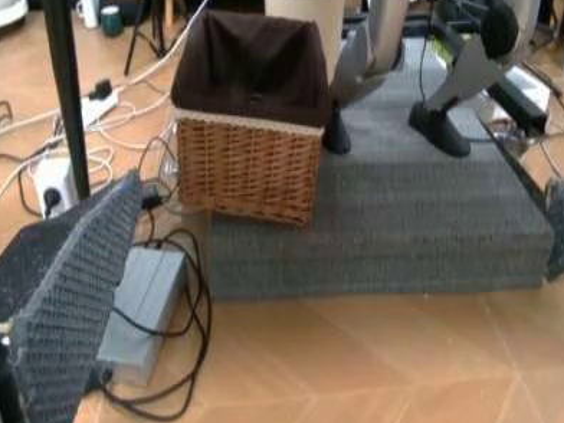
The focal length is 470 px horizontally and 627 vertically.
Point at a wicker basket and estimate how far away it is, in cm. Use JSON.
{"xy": [243, 166], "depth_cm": 99.3}
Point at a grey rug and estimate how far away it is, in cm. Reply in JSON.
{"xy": [409, 219], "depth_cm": 107.6}
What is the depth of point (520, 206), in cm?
110.9
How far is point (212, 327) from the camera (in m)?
0.997
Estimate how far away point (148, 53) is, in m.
2.097
